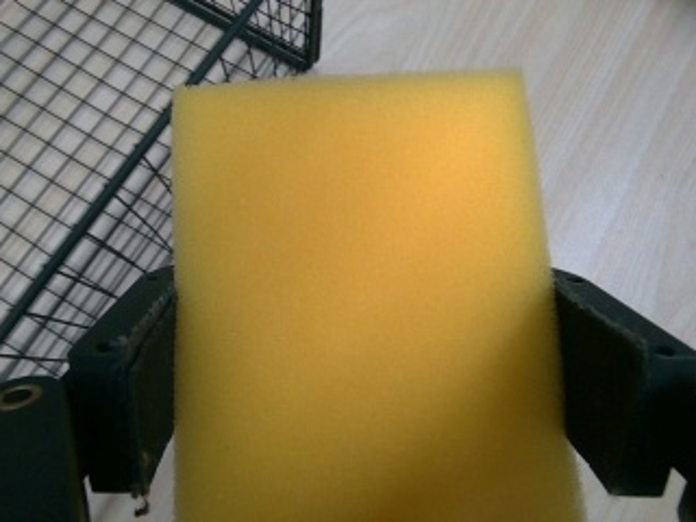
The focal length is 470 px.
Depth of the surface at (66, 40) minus depth of the surface at (251, 131)? Tell me briefly. 13.4 centimetres farther.
I'd like the distance from the camera to the surface at (462, 81). Tell me briefly. About 8.6 centimetres from the camera.
Verify: the surface at (644, 81) has smaller depth from the camera than the surface at (409, 81). Answer yes or no. no
How far away does the surface at (244, 464) sit from the point where this was shot? Tell me briefly. 7.6 centimetres, roughly.
What's the distance to the surface at (231, 305) from the camera position? Tell me briefly. Around 7.9 centimetres.
